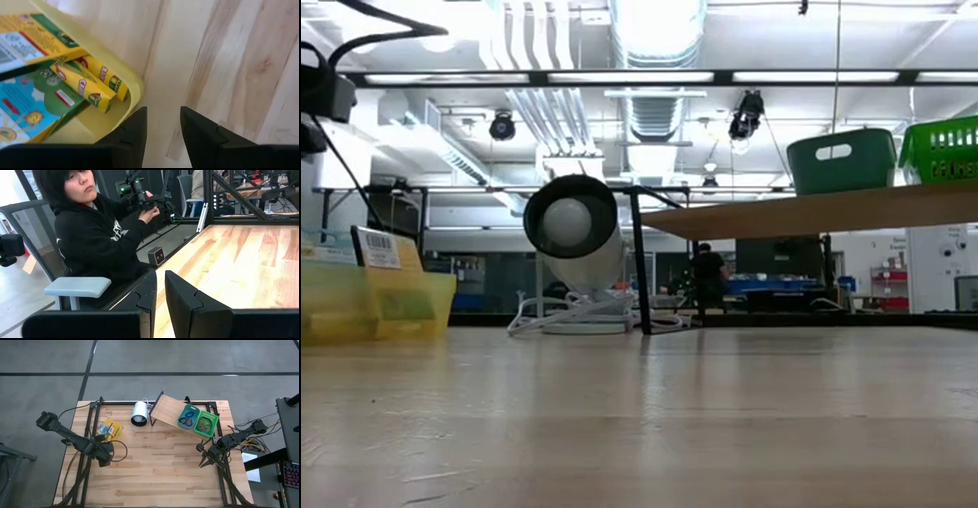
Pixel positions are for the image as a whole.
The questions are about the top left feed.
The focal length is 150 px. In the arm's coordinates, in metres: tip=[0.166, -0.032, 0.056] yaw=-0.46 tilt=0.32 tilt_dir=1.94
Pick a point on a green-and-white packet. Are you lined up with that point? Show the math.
Green-and-white packet: at (28, 109)
Going straight down, the gripper lands at: (174, 93)
Error right in the image ≈ -0.136 m
Error up in the image ≈ -0.009 m
Image right, in the arm's axes = (cos(yaw), sin(yaw)) = (cos(-0.46), sin(-0.46)) = (0.896, -0.444)
Image up, in the arm's axes = (-sin(yaw), cos(yaw)) = (0.444, 0.896)
Move = error right · image right + error up · image up = -0.136 · (0.896, -0.444) + (-0.009) · (0.444, 0.896) = (-0.126, 0.052) m
New position = tip + move = (0.166, -0.032) + (-0.126, 0.052) = (0.040, 0.020) m
Length of the move = √((-0.126)² + 0.052²) = 0.136 m
Lined up (within 0.02 m)? 0.136 ≥ 0.02, so no
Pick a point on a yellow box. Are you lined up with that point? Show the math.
Yellow box: at (32, 39)
Going straight down, the gripper lands at: (174, 93)
Error right in the image ≈ -0.121 m
Error up in the image ≈ 0.056 m
Image right, in the arm's axes = (cos(yaw), sin(yaw)) = (cos(-0.46), sin(-0.46)) = (0.896, -0.444)
Image up, in the arm's axes = (-sin(yaw), cos(yaw)) = (0.444, 0.896)
Move = error right · image right + error up · image up = -0.121 · (0.896, -0.444) + 0.056 · (0.444, 0.896) = (-0.084, 0.104) m
New position = tip + move = (0.166, -0.032) + (-0.084, 0.104) = (0.082, 0.072) m
Length of the move = √((-0.084)² + 0.104²) = 0.134 m
Lined up (within 0.02 m)? 0.134 ≥ 0.02, so no
